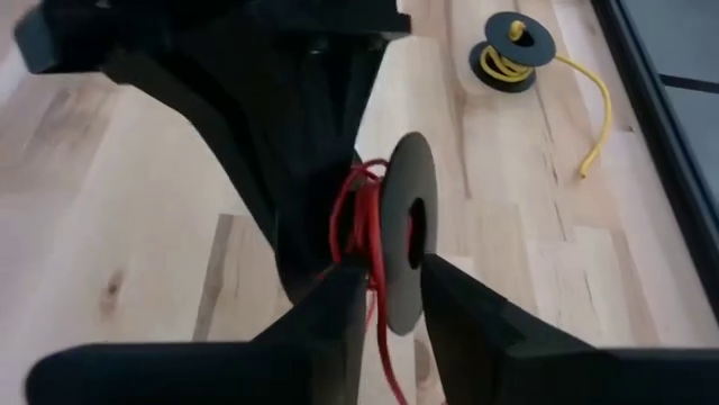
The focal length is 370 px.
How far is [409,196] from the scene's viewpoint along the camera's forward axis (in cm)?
11.5

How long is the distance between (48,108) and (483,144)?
33.1 centimetres

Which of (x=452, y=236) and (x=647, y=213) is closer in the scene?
(x=452, y=236)

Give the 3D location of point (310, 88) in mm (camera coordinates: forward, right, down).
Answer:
(99, -14, -32)

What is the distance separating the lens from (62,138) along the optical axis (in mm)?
250

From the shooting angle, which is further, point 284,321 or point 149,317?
point 149,317

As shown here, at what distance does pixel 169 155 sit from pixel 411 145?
208 millimetres

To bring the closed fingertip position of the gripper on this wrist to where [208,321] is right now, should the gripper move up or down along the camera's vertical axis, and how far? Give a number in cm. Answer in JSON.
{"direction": "down", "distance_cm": 5.0}

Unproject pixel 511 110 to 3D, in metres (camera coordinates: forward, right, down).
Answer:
(0.326, 0.136, -0.085)

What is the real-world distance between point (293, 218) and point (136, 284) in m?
0.166

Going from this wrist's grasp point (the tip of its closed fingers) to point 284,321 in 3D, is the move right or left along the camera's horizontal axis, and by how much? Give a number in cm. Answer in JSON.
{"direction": "left", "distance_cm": 2.4}

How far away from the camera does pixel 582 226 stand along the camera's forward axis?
28.2 centimetres

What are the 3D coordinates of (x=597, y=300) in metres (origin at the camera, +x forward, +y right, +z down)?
(0.256, 0.168, 0.068)

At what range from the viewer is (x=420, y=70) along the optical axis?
0.331m

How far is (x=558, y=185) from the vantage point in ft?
0.973

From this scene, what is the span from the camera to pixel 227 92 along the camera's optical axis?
97mm

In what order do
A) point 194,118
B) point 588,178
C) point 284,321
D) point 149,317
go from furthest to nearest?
point 588,178 → point 149,317 → point 194,118 → point 284,321

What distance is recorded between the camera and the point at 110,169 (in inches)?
9.66

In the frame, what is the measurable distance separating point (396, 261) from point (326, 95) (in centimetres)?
5.3

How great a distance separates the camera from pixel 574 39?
0.385m

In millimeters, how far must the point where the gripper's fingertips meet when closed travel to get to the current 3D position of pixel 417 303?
21

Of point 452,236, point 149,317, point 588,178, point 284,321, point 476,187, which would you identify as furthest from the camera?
point 588,178

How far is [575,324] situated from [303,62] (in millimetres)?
250

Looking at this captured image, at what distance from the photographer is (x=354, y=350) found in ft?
0.225

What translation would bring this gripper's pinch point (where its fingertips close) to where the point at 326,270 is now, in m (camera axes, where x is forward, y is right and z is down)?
(0.009, -0.022, 0.003)

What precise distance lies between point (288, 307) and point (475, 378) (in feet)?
0.564
